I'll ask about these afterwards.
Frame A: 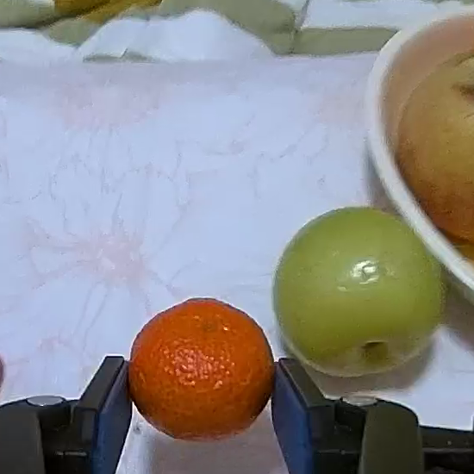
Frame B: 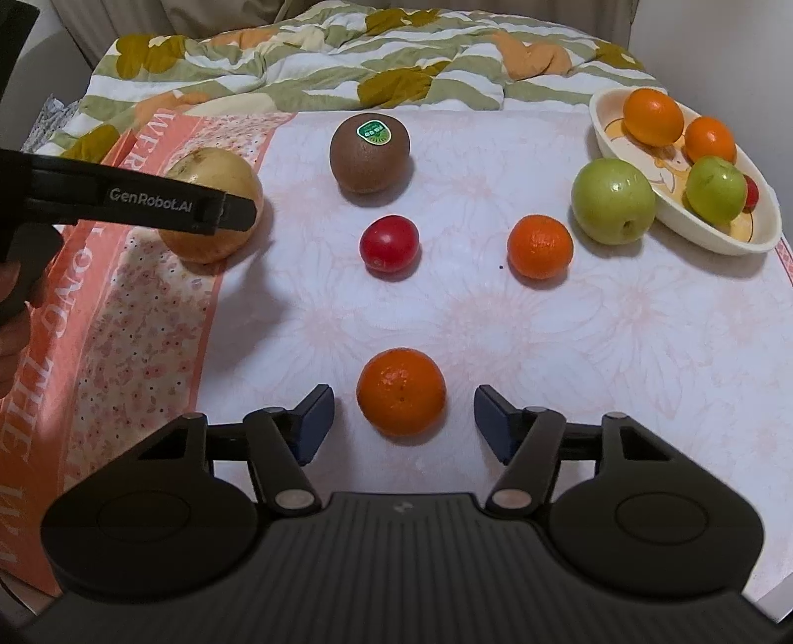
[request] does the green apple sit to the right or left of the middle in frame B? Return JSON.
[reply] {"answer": "right"}
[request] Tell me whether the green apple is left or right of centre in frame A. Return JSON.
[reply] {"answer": "right"}
